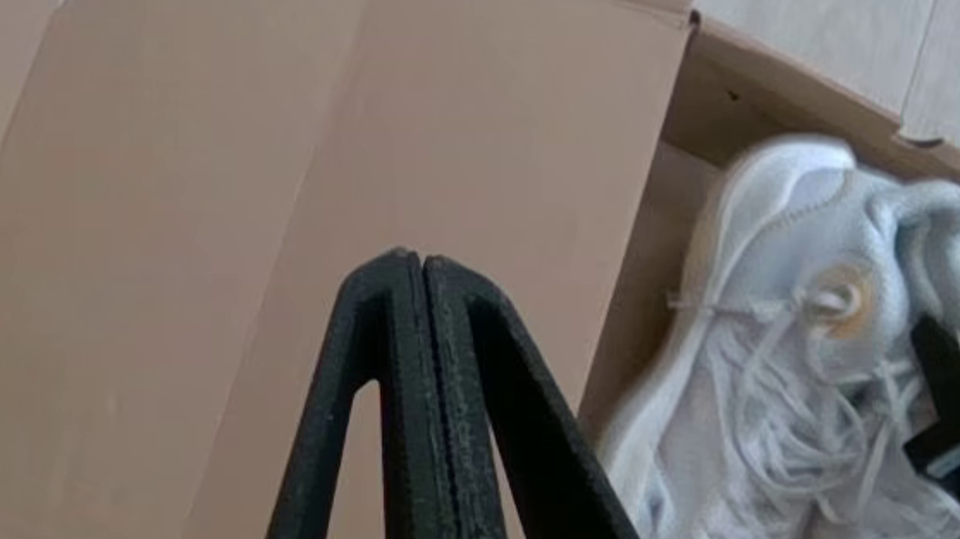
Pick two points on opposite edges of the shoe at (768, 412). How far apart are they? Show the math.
Real span ≈ 12.2 cm
Edges: (657, 362), (864, 455)
Span in the image = sqrt((864 - 657)^2 + (455 - 362)^2) = 227 px
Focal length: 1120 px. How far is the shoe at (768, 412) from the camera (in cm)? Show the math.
Depth = focal length * real span / span in the image = 1120 * 12.2 / 227 = 60.2 cm
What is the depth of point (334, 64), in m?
0.547
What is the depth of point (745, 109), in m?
0.617
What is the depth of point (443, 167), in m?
0.539
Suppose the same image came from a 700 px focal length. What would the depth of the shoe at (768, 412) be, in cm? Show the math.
Depth = focal length * real span / span in the image = 700 * 12.2 / 227 = 37.6 cm
